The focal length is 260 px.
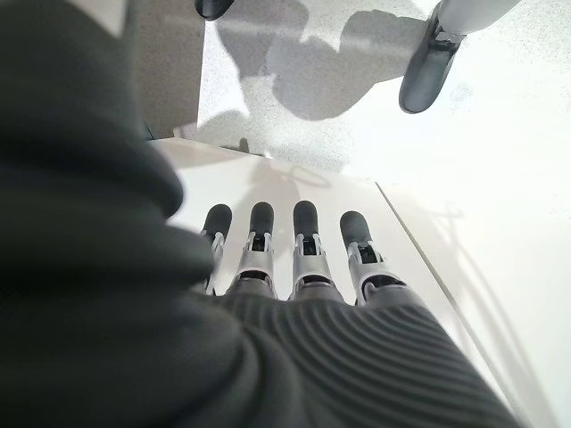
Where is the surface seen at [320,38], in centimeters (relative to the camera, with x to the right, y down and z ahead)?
(10.7, -32.6, 49.1)

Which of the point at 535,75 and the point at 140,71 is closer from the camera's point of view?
the point at 535,75

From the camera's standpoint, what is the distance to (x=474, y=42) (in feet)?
1.48

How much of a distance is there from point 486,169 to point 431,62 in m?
0.23

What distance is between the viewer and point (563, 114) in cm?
45.4

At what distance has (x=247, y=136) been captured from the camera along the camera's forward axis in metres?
0.58

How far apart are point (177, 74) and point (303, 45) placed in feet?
0.87

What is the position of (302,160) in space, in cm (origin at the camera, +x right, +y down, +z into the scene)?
(8.5, -12.1, 57.3)

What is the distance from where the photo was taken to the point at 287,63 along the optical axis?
51.6 centimetres

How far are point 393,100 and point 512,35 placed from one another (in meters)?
0.20

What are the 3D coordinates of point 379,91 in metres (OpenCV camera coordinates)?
(0.221, -0.237, 0.507)

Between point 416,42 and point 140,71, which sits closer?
point 416,42

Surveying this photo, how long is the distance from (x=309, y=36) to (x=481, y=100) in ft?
1.09

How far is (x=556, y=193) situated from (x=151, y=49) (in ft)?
2.79

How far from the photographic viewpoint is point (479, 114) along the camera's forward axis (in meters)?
0.48

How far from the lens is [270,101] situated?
1.803 feet

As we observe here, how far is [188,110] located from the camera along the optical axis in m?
0.59

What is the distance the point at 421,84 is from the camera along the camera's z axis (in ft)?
1.48

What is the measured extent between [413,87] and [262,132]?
0.29 m

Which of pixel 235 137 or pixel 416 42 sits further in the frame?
pixel 235 137

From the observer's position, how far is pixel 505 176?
1.660 ft
